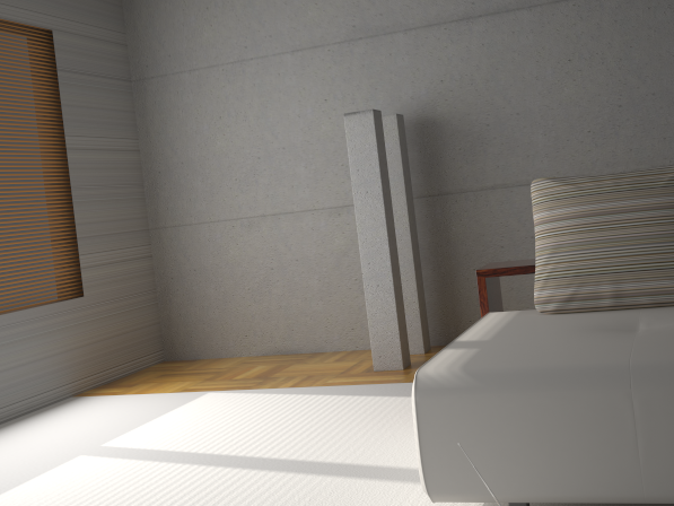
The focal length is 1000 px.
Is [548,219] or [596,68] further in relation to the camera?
[596,68]

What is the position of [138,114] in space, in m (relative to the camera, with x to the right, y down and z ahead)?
(-1.62, -1.13, 8.02)

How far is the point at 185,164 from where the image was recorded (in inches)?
312

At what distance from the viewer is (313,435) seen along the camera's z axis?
4915 mm

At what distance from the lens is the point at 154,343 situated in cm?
798

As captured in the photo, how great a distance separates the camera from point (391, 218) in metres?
6.59

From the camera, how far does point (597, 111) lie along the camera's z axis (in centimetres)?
694

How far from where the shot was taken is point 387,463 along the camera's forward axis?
426 centimetres

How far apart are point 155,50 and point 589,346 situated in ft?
17.5

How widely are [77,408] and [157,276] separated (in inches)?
75.8

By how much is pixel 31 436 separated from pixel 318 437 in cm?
181

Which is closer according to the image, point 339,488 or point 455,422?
point 455,422

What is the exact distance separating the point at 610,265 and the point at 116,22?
16.2 feet

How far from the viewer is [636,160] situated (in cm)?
690

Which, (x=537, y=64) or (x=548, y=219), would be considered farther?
(x=537, y=64)

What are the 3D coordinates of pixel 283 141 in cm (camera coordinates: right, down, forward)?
(-41, -86, 765)

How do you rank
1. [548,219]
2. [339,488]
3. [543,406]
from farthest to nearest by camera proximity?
[548,219] > [339,488] > [543,406]

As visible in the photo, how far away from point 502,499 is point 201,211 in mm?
5015

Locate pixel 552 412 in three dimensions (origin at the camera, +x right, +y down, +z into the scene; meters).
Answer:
(0.67, 0.50, 3.21)

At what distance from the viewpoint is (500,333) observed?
13.3ft

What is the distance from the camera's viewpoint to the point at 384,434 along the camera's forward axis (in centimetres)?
479

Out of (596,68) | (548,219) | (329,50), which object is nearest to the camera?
(548,219)

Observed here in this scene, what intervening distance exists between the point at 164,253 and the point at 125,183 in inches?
26.3
